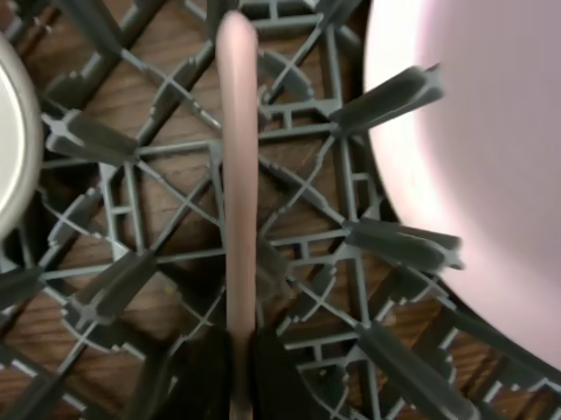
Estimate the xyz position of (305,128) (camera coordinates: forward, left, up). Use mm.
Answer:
(184, -11, 39)

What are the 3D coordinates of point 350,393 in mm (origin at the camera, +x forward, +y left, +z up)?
(202, -36, -96)

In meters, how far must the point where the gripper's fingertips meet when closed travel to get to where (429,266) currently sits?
0.064

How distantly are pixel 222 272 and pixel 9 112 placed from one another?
0.113 m

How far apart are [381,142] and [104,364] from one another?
0.173 metres

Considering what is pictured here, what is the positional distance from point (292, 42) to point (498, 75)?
0.093 metres

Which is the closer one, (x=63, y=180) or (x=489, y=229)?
(x=489, y=229)

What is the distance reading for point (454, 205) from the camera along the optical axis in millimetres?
161

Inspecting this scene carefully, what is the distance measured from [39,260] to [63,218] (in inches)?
1.41

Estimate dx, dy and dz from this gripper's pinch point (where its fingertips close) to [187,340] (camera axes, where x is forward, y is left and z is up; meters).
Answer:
(0.093, 0.036, -0.031)

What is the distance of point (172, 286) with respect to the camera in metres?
0.176

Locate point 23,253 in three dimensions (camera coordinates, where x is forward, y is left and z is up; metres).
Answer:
(0.163, 0.119, -0.020)

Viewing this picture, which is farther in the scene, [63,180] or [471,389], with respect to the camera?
[471,389]

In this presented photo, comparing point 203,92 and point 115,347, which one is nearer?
point 115,347

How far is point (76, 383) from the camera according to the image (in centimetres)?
17.9

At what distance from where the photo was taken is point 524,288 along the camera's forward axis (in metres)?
0.137

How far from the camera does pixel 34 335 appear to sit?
179 millimetres

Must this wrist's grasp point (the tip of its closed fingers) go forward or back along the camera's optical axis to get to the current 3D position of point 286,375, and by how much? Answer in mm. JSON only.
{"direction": "back", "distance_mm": 27}

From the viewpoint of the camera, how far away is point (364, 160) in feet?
0.629

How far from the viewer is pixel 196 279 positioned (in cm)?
18.6

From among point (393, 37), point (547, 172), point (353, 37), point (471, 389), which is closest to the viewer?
point (547, 172)

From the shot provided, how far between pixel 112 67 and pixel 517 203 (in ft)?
0.606

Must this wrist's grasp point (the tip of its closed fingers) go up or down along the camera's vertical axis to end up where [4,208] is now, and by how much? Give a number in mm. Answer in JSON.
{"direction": "up", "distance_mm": 35}

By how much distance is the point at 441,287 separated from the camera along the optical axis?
198mm

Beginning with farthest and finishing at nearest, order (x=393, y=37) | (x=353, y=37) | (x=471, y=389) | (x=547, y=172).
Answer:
(x=471, y=389), (x=353, y=37), (x=393, y=37), (x=547, y=172)

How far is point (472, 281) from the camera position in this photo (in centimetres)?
14.6

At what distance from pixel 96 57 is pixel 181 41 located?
0.042 meters
